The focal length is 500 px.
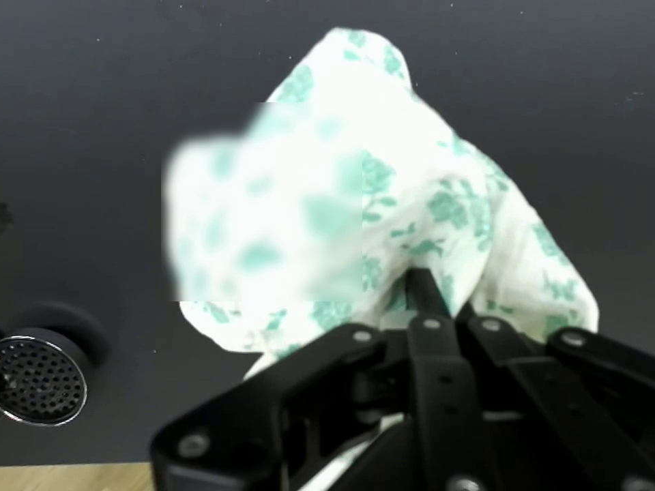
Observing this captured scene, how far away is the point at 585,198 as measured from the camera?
0.39 metres

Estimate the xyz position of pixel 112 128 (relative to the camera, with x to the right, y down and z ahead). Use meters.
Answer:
(-0.163, -0.089, 0.386)

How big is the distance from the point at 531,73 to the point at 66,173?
36.2 centimetres

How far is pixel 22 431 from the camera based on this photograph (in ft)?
1.61

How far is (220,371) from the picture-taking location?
1.512 feet

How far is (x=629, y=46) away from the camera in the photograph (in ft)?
1.16

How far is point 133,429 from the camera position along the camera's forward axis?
48.7 centimetres

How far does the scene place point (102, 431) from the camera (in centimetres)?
48.9

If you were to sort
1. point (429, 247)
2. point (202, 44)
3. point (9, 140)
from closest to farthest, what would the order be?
point (429, 247) → point (202, 44) → point (9, 140)

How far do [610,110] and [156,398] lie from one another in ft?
1.50

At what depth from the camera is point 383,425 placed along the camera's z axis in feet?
0.41

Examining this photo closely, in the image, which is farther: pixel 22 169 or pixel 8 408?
pixel 8 408

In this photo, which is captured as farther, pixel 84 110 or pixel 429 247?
pixel 84 110

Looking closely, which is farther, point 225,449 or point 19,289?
point 19,289

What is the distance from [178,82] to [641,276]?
405mm

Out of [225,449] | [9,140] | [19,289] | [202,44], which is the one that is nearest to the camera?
[225,449]

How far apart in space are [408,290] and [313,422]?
0.06 metres

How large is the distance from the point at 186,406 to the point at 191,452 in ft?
1.39

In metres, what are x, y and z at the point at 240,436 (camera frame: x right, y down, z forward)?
(-0.015, 0.033, 0.088)

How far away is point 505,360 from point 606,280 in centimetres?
36.7

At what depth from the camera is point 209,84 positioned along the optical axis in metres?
0.37

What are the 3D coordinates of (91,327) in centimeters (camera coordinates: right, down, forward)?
(-20.8, 7.3, 44.9)

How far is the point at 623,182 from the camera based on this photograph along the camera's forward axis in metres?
0.39
